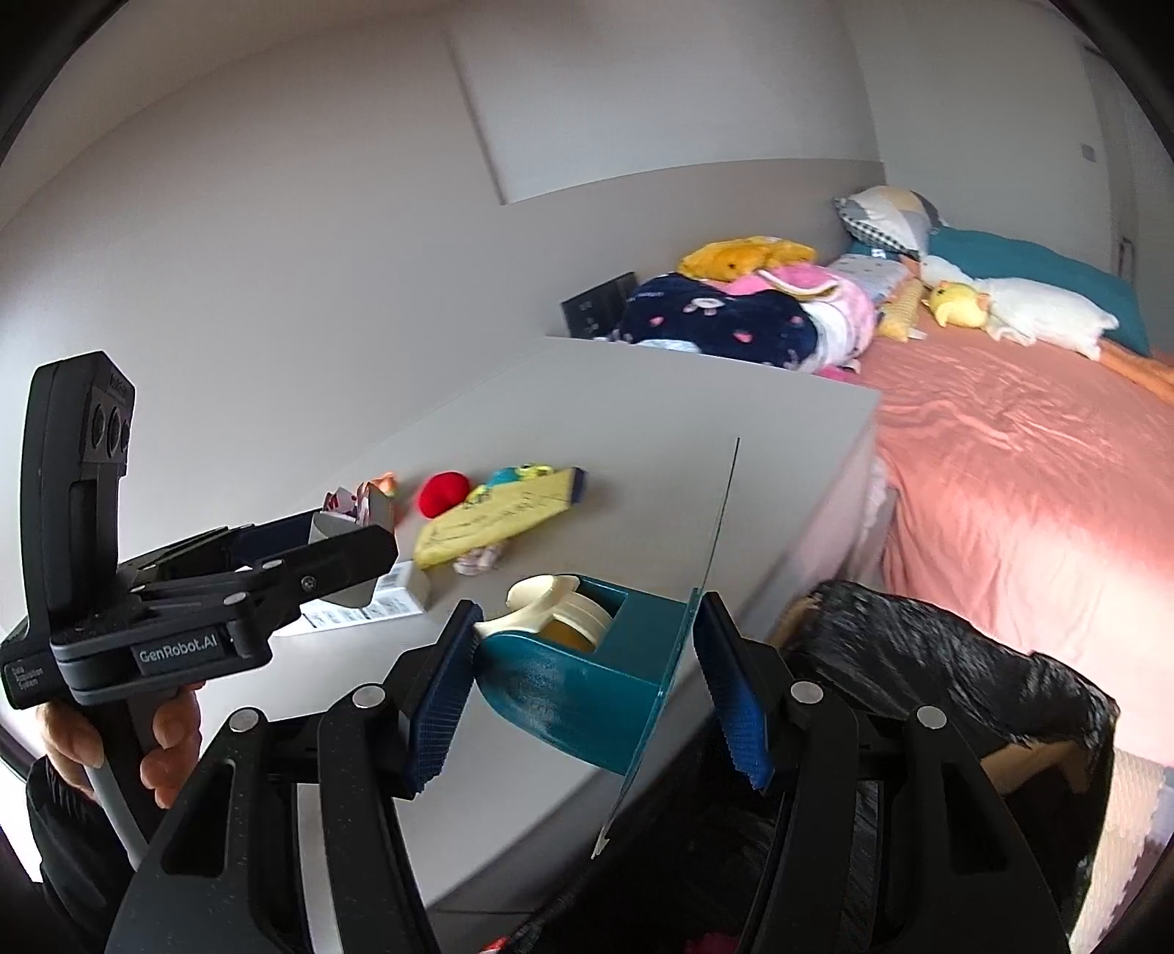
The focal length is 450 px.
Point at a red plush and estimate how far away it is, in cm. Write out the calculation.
Position in the image: (442, 492)
Endpoints: (417, 506), (467, 478)
Span in the image = sqrt((467 - 417)^2 + (506 - 478)^2) = 57 px
Actual span: about 4.8 cm
Depth = focal length * actual span / span in the image = 450 * 4.8 / 57 = 37.9 cm
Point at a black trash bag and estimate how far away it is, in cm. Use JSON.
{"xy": [894, 654], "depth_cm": 28.0}
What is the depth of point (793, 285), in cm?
70.0
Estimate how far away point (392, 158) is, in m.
0.41
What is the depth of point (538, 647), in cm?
9.3
